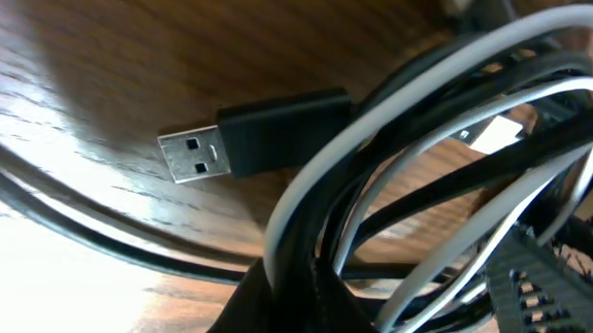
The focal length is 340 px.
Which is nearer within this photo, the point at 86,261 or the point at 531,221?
the point at 86,261

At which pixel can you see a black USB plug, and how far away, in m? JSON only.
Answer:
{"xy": [236, 151], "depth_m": 0.081}

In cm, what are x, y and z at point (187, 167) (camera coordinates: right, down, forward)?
(-2.7, 0.0, 8.3)

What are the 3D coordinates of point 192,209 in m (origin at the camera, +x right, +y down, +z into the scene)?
(-0.029, 0.012, 0.094)

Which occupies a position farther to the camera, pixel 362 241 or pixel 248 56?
pixel 362 241

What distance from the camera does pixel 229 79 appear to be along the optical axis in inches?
3.01

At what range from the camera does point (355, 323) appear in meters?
0.062

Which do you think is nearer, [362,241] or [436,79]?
[436,79]

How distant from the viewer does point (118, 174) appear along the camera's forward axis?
0.081 meters

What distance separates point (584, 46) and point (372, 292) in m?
0.116

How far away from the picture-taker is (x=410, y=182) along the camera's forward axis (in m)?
0.116

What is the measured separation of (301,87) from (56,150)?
5.8 centimetres

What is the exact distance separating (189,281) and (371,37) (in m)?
0.093

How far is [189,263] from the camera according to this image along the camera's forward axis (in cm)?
10.4

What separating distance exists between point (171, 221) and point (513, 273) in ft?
0.388

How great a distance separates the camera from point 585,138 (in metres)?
0.070

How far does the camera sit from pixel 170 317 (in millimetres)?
117

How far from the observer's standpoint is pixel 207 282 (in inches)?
4.47
